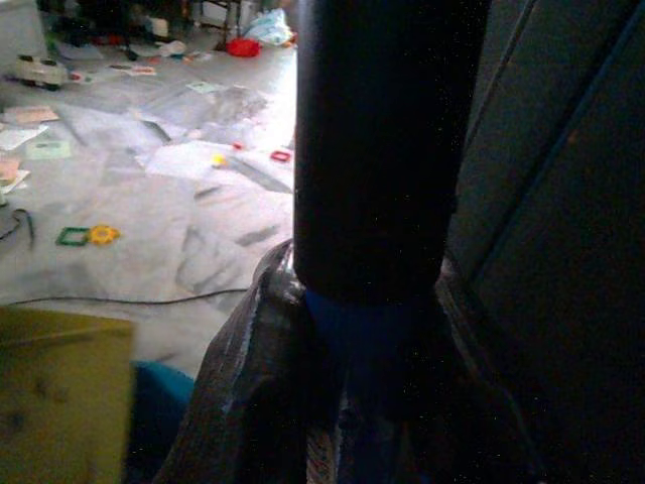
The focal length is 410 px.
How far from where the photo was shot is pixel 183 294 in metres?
1.02

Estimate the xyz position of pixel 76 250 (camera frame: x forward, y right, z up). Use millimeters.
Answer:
(1070, -648, -33)

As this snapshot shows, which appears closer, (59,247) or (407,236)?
(407,236)

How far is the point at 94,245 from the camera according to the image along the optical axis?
3.590ft

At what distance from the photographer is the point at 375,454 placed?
0.08 meters

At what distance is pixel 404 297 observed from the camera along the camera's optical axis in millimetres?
64

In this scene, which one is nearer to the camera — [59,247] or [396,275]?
[396,275]

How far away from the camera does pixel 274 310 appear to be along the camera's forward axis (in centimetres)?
6.6

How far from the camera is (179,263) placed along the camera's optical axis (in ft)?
3.61

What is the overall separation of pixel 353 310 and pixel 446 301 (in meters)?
0.02

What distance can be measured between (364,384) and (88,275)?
1116 millimetres

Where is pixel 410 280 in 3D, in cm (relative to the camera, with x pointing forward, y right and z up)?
(6.3, 1.3, -0.7)

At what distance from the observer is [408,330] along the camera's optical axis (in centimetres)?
6.6

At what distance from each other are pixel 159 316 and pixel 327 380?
98.3 centimetres

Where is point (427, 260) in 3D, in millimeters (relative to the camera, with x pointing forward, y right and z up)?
(63, 16, -3)

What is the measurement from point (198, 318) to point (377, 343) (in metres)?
0.97

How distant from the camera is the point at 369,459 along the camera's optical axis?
2.98 inches

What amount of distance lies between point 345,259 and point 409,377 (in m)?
0.03

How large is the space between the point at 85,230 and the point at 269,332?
1.25 metres

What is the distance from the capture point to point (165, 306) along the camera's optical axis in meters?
0.98

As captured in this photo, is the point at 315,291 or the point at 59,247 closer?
the point at 315,291
